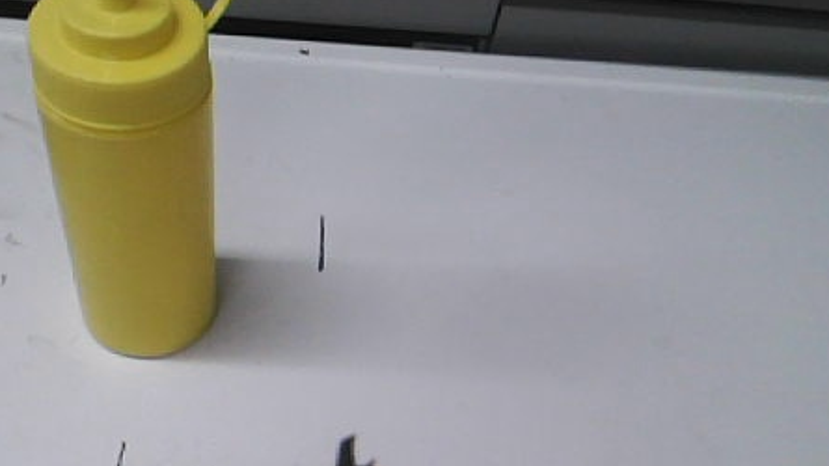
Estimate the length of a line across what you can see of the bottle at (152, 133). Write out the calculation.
Real size ≈ 5.9 cm
Edge pixels: (47, 146), (211, 127)
Size in the image = √((211 - 47)² + (146 - 127)²) = 165 px
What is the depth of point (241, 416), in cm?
40.9
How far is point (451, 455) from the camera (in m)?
0.406
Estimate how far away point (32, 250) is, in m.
0.456
